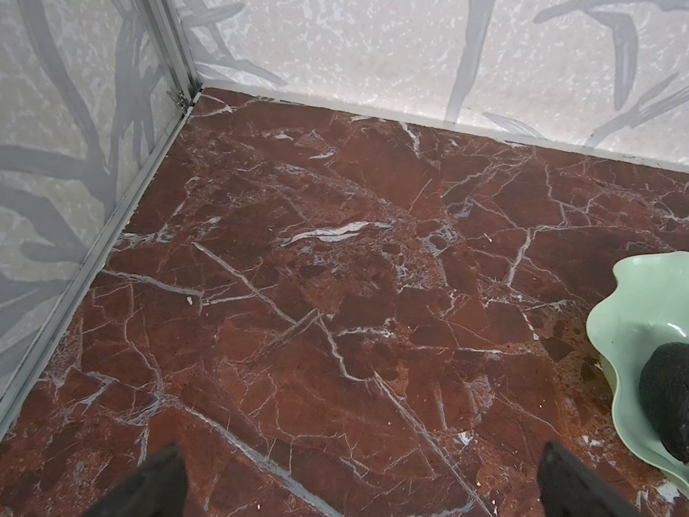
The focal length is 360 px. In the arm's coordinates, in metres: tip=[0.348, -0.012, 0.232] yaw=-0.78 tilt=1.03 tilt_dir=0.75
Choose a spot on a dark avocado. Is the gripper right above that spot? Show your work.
Dark avocado: pixel (686, 388)
Spot straight below the gripper: (336, 489)
Error right in the picture ≈ 0.279 m
Error up in the picture ≈ 0.062 m
Picture right, in the arm's axes = (cos(yaw), sin(yaw)) = (cos(-0.78), sin(-0.78)) = (0.711, -0.703)
Picture up, in the arm's axes = (-sin(yaw), cos(yaw)) = (0.703, 0.711)
Move = error right × picture right + error up × picture up = 0.279 × (0.711, -0.703) + 0.062 × (0.703, 0.711) = (0.242, -0.152) m
Goal = tip + move = (0.348, -0.012) + (0.242, -0.152) = (0.590, -0.164) m
Length of the move = √(0.242² + (-0.152)²) = 0.286 m
Lined up (within 0.02 m)? 0.286 ≥ 0.02, so no
